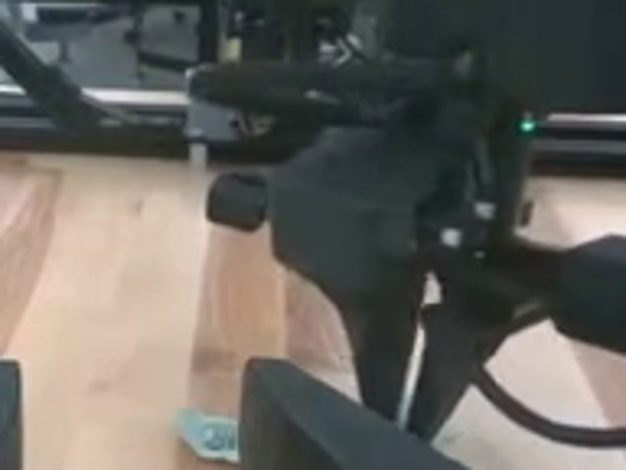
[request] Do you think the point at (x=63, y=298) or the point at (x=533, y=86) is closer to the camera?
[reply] the point at (x=533, y=86)
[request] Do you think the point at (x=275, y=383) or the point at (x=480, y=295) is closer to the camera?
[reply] the point at (x=275, y=383)
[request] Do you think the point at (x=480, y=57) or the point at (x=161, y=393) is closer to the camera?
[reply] the point at (x=480, y=57)
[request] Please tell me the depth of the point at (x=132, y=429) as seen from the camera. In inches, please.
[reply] It's about 17.3 in away.
